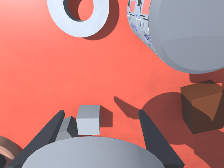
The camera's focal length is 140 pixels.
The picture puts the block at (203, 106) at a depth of 200 mm.
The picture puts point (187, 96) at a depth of 206 mm.
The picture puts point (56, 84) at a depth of 218 mm.
